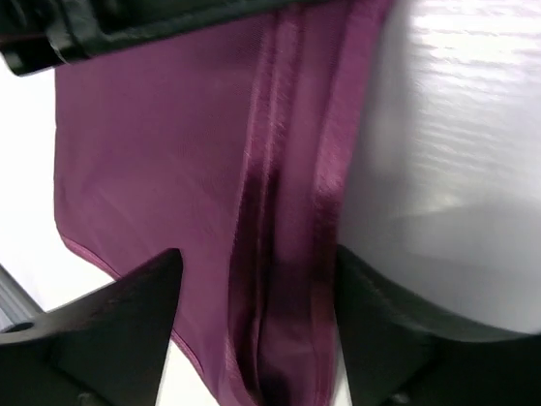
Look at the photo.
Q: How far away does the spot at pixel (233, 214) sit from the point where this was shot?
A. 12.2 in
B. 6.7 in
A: B
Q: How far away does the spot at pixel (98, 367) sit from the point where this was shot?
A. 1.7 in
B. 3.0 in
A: B
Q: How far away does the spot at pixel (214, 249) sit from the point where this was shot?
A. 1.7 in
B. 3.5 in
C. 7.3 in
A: C
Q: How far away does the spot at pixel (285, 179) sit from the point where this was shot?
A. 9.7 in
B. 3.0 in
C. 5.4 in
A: C
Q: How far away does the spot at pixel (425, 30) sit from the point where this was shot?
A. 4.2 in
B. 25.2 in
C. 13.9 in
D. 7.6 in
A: A
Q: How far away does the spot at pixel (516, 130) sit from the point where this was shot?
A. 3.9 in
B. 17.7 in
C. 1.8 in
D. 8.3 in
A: A
